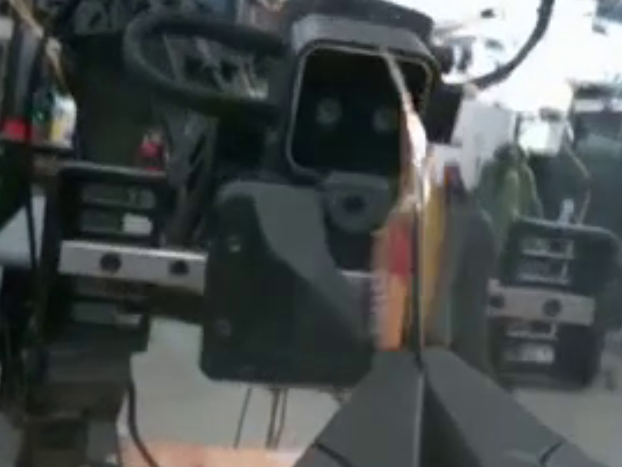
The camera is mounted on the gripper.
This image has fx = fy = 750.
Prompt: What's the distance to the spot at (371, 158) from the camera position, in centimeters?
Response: About 25.5 cm

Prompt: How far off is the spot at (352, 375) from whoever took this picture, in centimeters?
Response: About 17.0 cm

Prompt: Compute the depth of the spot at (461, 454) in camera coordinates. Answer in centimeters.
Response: About 7.6 cm

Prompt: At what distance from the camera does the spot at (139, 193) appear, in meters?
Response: About 0.233 m

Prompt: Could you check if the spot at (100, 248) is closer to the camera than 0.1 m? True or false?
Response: False

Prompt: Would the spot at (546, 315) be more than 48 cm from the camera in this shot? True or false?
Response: False

